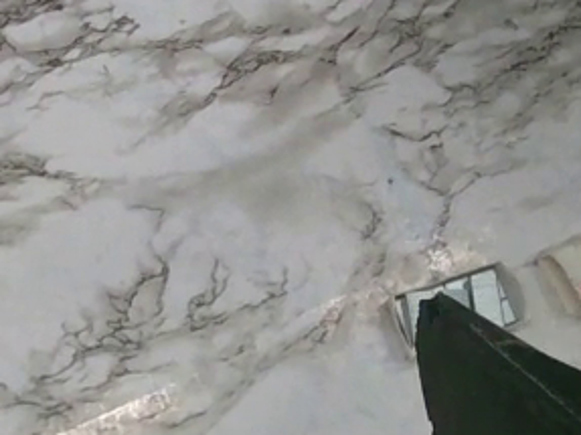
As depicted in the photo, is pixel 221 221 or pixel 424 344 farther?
pixel 221 221

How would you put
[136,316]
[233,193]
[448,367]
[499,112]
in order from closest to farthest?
[448,367] → [136,316] → [233,193] → [499,112]

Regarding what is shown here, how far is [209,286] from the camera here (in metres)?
0.364

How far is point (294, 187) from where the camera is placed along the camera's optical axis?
0.384 meters

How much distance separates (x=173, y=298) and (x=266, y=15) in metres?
0.158

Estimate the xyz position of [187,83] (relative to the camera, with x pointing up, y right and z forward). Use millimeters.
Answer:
(67, -52, 398)

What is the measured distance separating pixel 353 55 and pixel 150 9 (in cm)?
10.8

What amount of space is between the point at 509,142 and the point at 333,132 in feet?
0.287

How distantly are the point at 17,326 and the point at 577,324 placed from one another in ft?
0.839

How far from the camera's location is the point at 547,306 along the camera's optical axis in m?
0.375

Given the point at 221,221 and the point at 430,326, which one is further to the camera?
the point at 221,221

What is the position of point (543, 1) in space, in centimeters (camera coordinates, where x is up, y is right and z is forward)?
(11.5, 13.4, 43.2)

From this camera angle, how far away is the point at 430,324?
5.65 inches

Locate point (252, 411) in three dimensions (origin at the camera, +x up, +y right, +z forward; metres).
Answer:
(-0.085, -0.017, 0.348)

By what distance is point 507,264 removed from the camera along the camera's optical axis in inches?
15.01

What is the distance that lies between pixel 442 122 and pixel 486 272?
8.0 cm

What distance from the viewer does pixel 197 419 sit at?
34.4 centimetres

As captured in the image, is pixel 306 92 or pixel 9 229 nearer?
pixel 9 229

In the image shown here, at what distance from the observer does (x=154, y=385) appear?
0.347 m

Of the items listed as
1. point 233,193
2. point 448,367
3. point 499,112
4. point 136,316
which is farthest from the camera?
point 499,112

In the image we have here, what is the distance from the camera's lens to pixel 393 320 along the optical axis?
36.7 centimetres

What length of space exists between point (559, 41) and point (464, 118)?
7.1cm

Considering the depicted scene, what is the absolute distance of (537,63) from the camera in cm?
41.9
